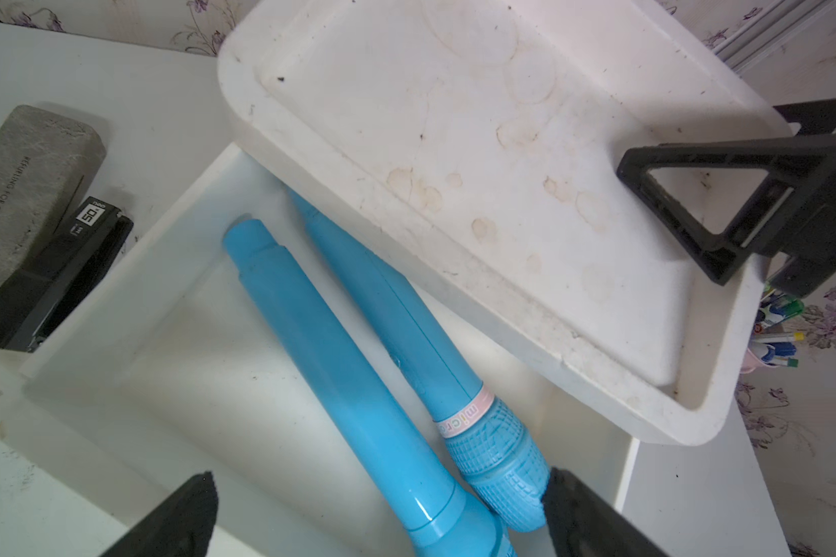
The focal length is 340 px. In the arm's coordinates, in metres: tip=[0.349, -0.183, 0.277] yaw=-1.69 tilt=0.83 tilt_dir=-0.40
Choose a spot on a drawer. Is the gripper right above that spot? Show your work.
Drawer: at (114, 293)
Going straight down, the gripper lands at: (329, 455)
Gap right in the image ≈ -0.093 m
Gap up in the image ≈ 0.061 m
Image right, in the arm's axes = (cos(yaw), sin(yaw)) = (cos(-1.69), sin(-1.69)) = (-0.119, -0.993)
Image up, in the arm's axes = (-sin(yaw), cos(yaw)) = (0.993, -0.119)
Move = gap right · image right + gap up · image up = -0.093 · (-0.119, -0.993) + 0.061 · (0.993, -0.119) = (0.072, 0.085) m
Target = tip + move = (0.349, -0.183) + (0.072, 0.085) = (0.421, -0.098) m
Length of the move = √(0.072² + 0.085²) = 0.111 m
Lined up (within 0.02 m)? 0.111 ≥ 0.02, so no
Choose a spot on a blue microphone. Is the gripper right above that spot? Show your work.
Blue microphone: at (348, 376)
Going straight down, the gripper lands at: (329, 455)
Gap right in the image ≈ 0.004 m
Gap up in the image ≈ 0.038 m
Image right, in the arm's axes = (cos(yaw), sin(yaw)) = (cos(-1.69), sin(-1.69)) = (-0.119, -0.993)
Image up, in the arm's axes = (-sin(yaw), cos(yaw)) = (0.993, -0.119)
Move = gap right · image right + gap up · image up = 0.004 · (-0.119, -0.993) + 0.038 · (0.993, -0.119) = (0.037, -0.008) m
Target = tip + move = (0.349, -0.183) + (0.037, -0.008) = (0.386, -0.191) m
Length of the move = √(0.037² + (-0.008)²) = 0.038 m
Lined up (within 0.02 m)? 0.038 ≥ 0.02, so no
